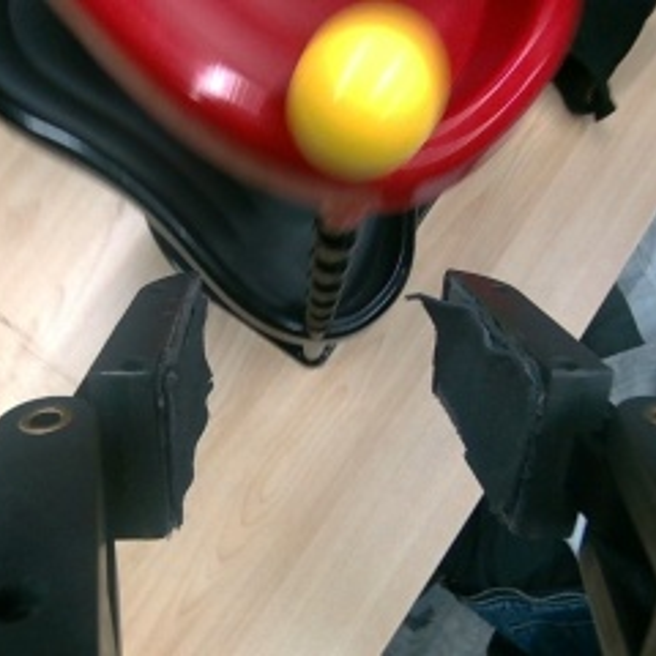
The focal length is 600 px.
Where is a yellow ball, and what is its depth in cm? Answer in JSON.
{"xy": [370, 88], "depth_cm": 11.4}
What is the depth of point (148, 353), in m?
0.08
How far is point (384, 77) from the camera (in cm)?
11.3
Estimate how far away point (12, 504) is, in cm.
6.1
